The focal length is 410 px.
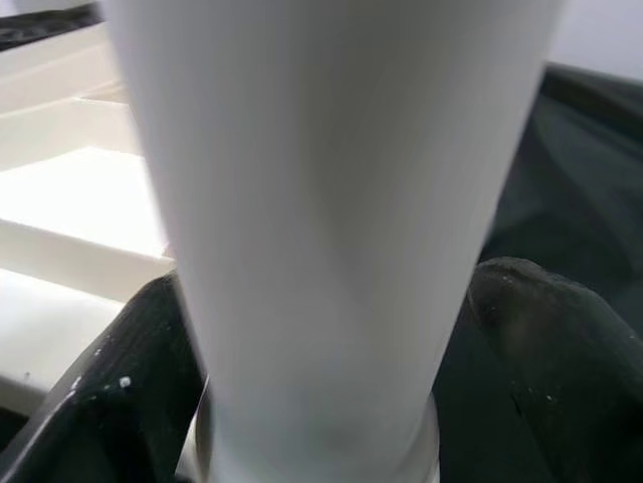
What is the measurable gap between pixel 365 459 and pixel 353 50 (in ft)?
0.202

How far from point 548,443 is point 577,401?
11 mm

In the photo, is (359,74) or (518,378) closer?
(359,74)

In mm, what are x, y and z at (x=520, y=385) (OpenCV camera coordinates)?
(36, 27, 74)

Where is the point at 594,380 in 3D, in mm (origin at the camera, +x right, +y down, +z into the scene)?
(41, 22, 61)

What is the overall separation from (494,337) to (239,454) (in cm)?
5.5

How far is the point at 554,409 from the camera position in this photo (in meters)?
0.066

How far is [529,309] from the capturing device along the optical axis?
2.88 inches

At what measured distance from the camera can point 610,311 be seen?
0.070m

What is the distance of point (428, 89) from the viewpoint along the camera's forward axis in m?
0.045

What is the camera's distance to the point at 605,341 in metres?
0.062

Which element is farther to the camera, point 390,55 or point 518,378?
point 518,378

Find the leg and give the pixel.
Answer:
[322, 221]

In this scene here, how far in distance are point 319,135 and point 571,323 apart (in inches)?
2.04

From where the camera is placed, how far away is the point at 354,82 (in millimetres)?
44

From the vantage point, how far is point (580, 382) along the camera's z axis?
0.063 meters

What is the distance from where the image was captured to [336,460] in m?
0.065
